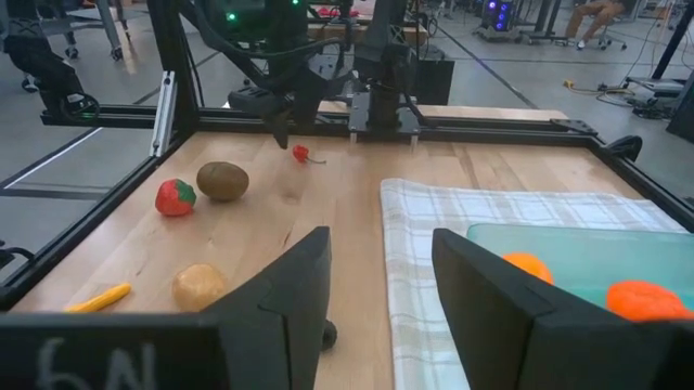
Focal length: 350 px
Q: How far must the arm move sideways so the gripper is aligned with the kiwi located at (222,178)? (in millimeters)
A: 165 mm to the left
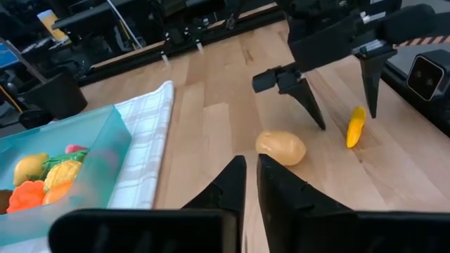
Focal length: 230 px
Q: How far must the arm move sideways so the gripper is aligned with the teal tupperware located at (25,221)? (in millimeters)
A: 248 mm to the left
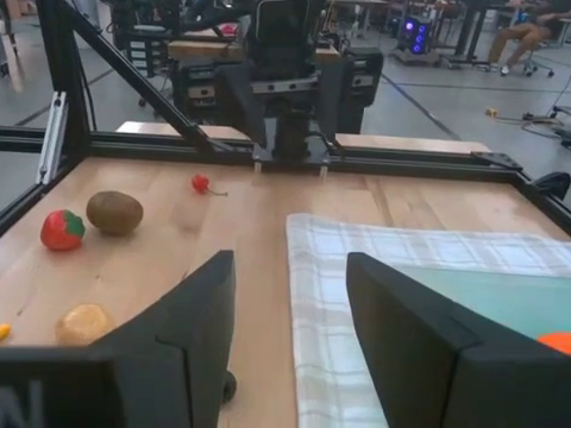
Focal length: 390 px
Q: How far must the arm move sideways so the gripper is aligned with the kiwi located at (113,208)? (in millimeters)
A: 166 mm to the left
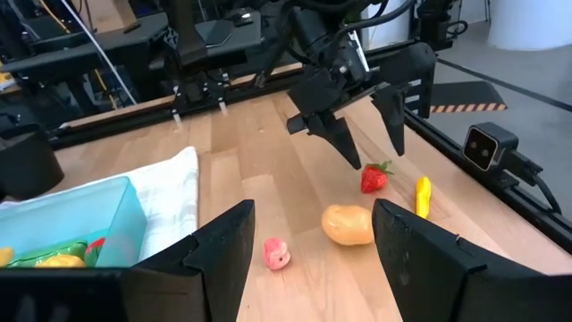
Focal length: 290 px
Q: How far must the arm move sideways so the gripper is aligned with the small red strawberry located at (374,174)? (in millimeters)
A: 92 mm to the right
